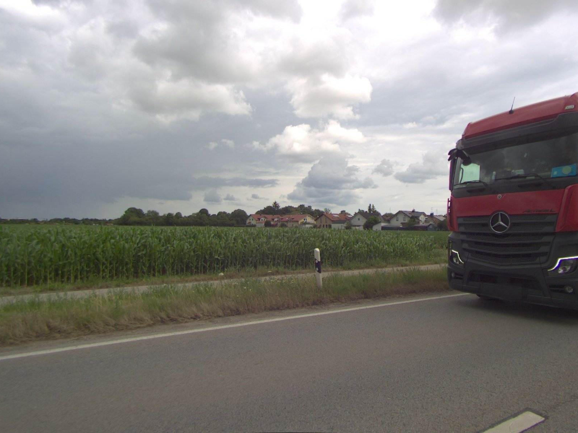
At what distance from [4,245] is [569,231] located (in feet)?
44.3

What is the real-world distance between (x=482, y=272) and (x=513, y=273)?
59 centimetres

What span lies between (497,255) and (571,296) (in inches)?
51.4

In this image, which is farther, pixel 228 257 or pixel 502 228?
pixel 228 257

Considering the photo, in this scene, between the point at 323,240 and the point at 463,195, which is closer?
the point at 463,195

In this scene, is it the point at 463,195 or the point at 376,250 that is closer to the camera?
the point at 463,195

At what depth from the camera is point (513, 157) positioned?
8340 mm

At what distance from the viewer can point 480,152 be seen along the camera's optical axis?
7.63m

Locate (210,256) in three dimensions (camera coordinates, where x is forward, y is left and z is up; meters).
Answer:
(13.05, 2.85, -1.42)

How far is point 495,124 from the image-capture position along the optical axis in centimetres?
716

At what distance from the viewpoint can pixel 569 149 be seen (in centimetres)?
725

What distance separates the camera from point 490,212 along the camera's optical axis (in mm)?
6838

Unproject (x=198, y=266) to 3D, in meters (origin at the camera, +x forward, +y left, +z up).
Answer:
(12.84, 3.27, -1.72)

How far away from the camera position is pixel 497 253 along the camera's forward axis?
677 centimetres

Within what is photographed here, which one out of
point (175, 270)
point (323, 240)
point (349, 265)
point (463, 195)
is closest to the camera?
point (463, 195)

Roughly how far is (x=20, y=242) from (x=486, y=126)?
12.6 m

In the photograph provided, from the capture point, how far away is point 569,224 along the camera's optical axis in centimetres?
569

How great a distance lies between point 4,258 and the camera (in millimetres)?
10197

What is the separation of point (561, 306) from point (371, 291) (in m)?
3.46

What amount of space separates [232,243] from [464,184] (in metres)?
8.86

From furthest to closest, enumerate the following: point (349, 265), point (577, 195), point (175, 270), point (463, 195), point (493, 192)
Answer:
point (349, 265) > point (175, 270) > point (463, 195) > point (493, 192) > point (577, 195)

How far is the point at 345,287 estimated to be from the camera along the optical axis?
7470mm

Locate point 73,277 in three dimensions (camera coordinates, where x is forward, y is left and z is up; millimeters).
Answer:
(11306, 6790, -1845)
